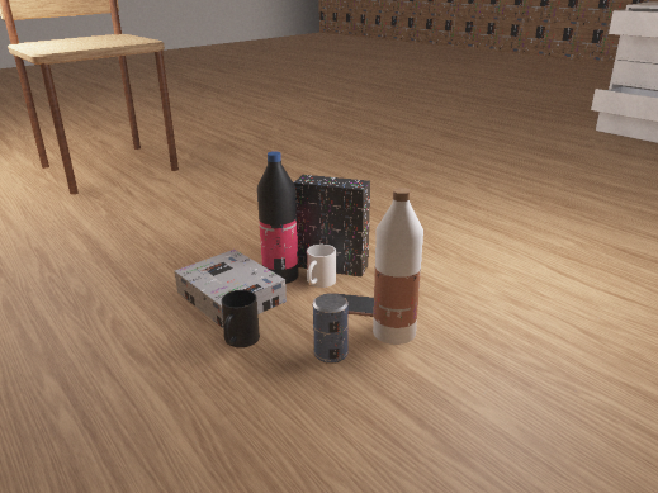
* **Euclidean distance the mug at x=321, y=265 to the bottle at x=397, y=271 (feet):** 1
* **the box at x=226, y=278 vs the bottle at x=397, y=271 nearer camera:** bottle
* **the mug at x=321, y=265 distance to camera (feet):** 4
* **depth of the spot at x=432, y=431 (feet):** 3
